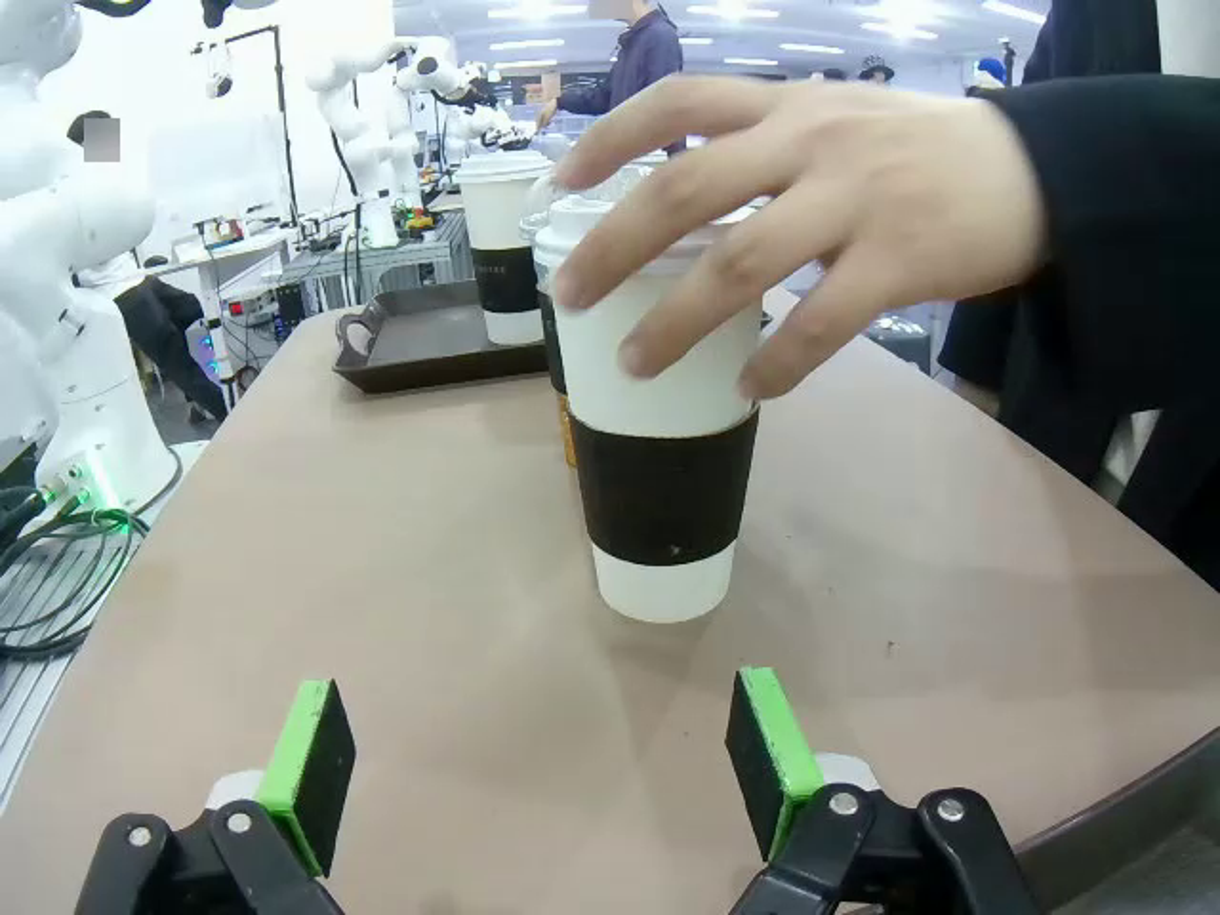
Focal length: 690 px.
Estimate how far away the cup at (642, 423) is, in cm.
26.5
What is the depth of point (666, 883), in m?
0.184
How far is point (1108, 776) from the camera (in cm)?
18.9
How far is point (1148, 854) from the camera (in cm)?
15.3
